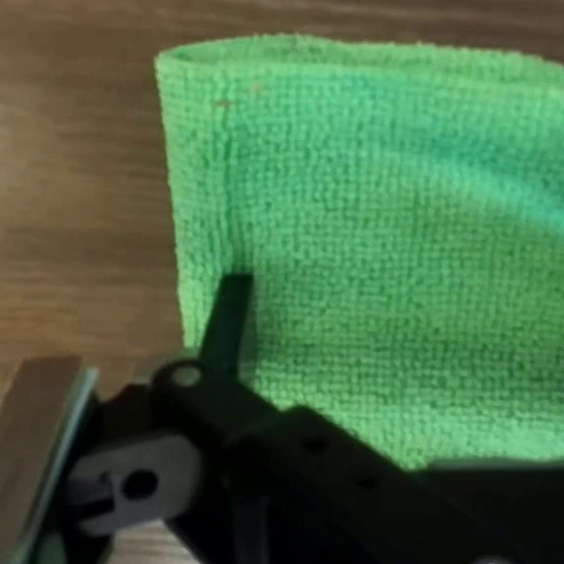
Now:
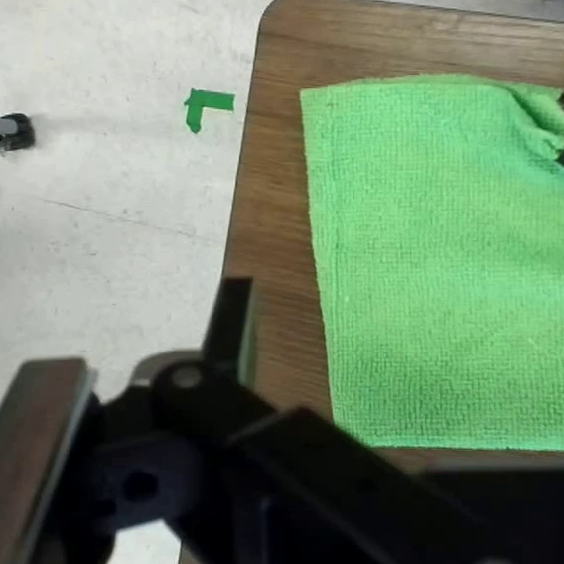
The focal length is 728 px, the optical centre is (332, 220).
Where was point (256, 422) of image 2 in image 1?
on the gripper
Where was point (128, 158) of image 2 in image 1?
out of view
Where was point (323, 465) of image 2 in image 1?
on the gripper
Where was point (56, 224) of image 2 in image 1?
out of view
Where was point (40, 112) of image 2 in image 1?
out of view
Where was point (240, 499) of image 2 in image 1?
on the gripper
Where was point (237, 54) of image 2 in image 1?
out of view
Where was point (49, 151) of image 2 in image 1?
out of view
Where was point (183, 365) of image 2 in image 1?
on the gripper
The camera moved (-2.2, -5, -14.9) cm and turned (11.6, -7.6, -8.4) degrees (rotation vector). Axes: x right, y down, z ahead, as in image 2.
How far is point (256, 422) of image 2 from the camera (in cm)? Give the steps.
Same point in image 1: it moves with the camera, so can't triangulate
Depth ~ 9.7 cm
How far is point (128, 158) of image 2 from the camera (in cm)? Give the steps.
Same point in image 1: out of view, so can't triangulate
Depth ~ 110.4 cm
